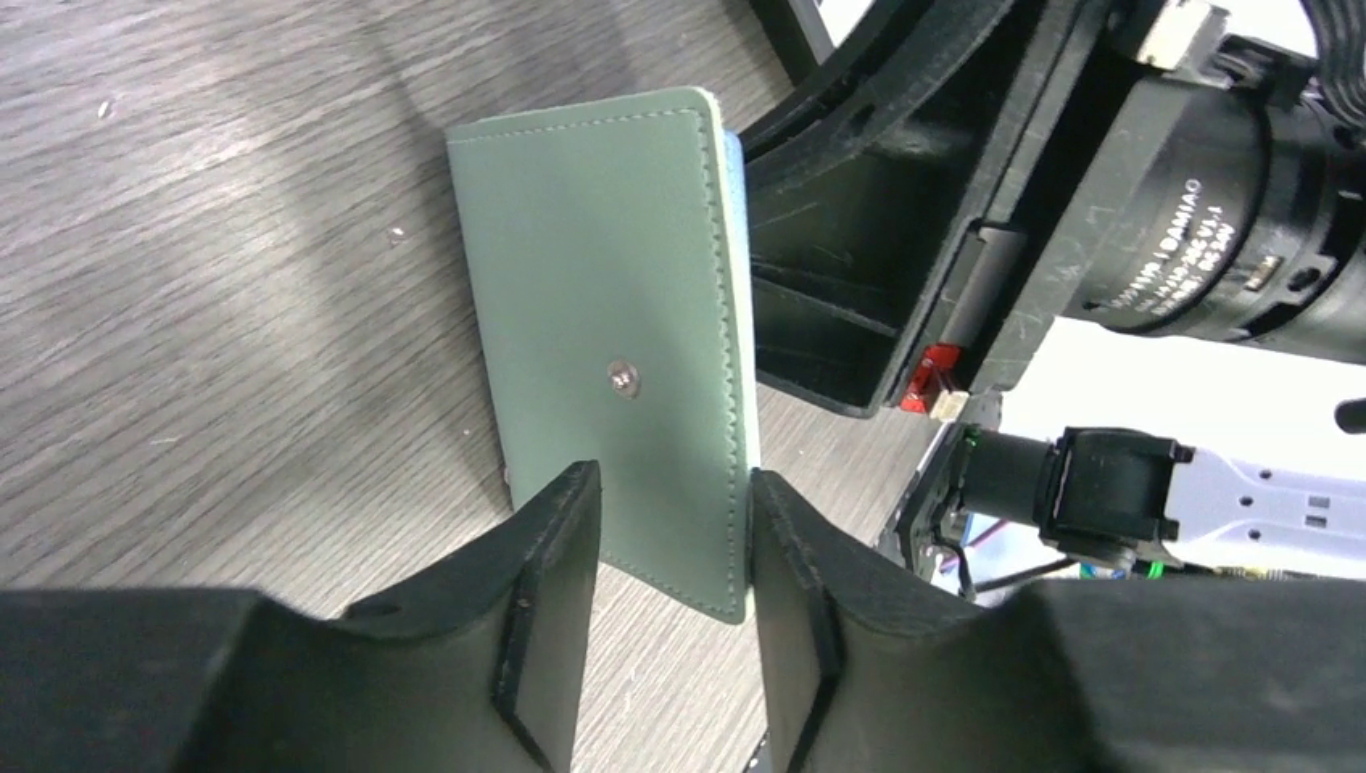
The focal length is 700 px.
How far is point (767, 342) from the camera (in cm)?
17.0
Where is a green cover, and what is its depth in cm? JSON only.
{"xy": [600, 202], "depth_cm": 13.2}
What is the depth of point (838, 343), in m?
0.165
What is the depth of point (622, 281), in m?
0.136
